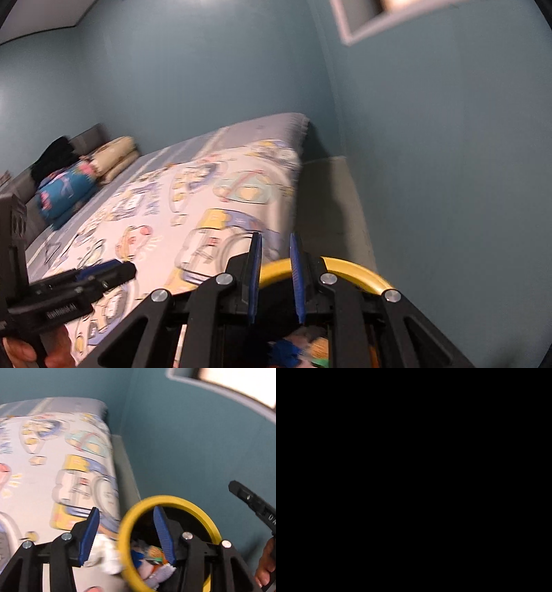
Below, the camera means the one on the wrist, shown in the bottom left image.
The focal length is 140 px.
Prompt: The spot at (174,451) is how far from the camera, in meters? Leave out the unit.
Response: 0.658

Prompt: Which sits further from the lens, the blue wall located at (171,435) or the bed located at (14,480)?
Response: blue wall

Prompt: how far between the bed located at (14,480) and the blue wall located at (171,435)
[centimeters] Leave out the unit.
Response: 70.8

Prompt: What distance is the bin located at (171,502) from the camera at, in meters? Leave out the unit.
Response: 0.354

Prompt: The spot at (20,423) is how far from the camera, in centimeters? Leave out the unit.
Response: 49.0

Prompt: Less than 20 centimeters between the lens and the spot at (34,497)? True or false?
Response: False

